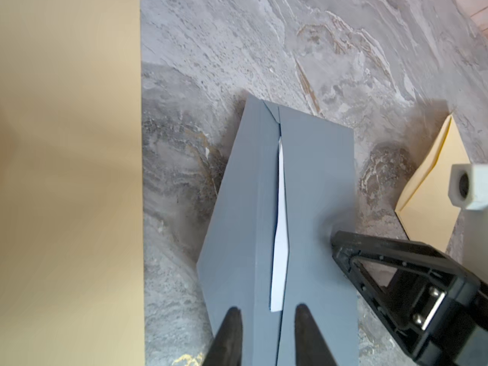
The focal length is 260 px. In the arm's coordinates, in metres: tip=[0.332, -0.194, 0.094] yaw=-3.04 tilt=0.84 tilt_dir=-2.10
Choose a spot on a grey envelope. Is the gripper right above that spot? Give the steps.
Grey envelope: at (234, 261)
Where the gripper would land: (199, 278)
Offset right in the image ≈ 0.023 m
Offset up in the image ≈ 0.008 m
Image right, in the arm's axes = (cos(yaw), sin(yaw)) = (cos(-3.04), sin(-3.04)) = (-0.995, -0.101)
Image up, in the arm's axes = (-sin(yaw), cos(yaw)) = (0.101, -0.995)
Move = offset right × image right + offset up × image up = 0.023 × (-0.995, -0.101) + 0.008 × (0.101, -0.995) = (-0.022, -0.010) m
Goal = tip + move = (0.332, -0.194) + (-0.022, -0.010) = (0.310, -0.204) m
Length of the move = √((-0.022)² + (-0.010)²) = 0.024 m
Lined up (within 0.02 m)? 0.024 ≥ 0.02, so no
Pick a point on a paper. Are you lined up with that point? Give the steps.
Paper: at (426, 212)
Where the gripper would land: (199, 278)
Offset right in the image ≈ 0.287 m
Offset up in the image ≈ 0.043 m
Image right, in the arm's axes = (cos(yaw), sin(yaw)) = (cos(-3.04), sin(-3.04)) = (-0.995, -0.101)
Image up, in the arm's axes = (-sin(yaw), cos(yaw)) = (0.101, -0.995)
Move = offset right × image right + offset up × image up = 0.287 × (-0.995, -0.101) + 0.043 × (0.101, -0.995) = (-0.281, -0.072) m
Goal = tip + move = (0.332, -0.194) + (-0.281, -0.072) = (0.051, -0.266) m
Length of the move = √((-0.281)² + (-0.072)²) = 0.290 m
Lined up (within 0.02 m)? 0.290 ≥ 0.02, so no
